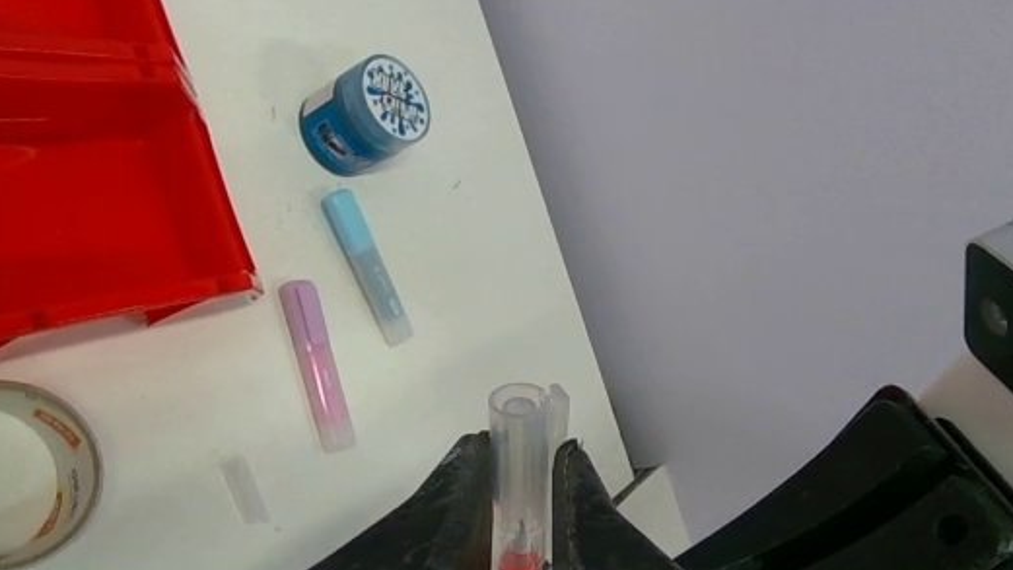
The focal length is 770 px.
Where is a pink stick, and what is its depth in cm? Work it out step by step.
Position in the image: (315, 362)
Opposite edges: (295, 281), (341, 450)
Apparent size = √((341 − 295)² + (450 − 281)²) = 175 px
True size ≈ 11.7 cm
Distance = focal length × true size / apparent size = 770 × 11.7 / 175 = 51.5 cm
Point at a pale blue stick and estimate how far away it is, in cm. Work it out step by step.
Position in the image: (366, 267)
Opposite edges: (334, 193), (403, 341)
Apparent size = √((403 − 334)² + (341 − 193)²) = 163 px
True size ≈ 11.8 cm
Distance = focal length × true size / apparent size = 770 × 11.8 / 163 = 55.7 cm
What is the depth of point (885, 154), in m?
0.639
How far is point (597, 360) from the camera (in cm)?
84.2
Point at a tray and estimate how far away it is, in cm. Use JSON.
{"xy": [49, 193], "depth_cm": 40.3}
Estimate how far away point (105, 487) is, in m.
0.401
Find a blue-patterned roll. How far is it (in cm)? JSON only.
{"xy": [368, 111], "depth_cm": 50.8}
